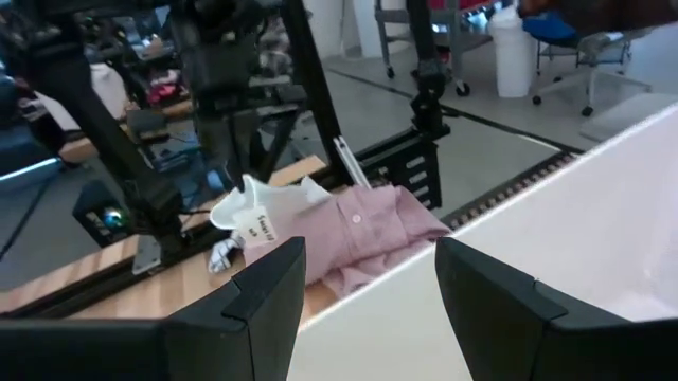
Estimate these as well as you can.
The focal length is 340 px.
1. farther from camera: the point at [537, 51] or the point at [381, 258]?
The point at [537, 51].
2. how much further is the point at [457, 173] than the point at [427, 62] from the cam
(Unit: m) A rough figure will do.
1.3 metres.
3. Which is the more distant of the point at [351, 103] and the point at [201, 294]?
The point at [351, 103].
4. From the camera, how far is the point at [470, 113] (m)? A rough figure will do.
2.6 metres.
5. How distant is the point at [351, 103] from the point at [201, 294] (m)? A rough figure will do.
3.0 metres.
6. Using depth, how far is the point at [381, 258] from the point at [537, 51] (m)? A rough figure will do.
2.7 metres.
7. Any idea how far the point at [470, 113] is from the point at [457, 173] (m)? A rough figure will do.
0.8 metres.
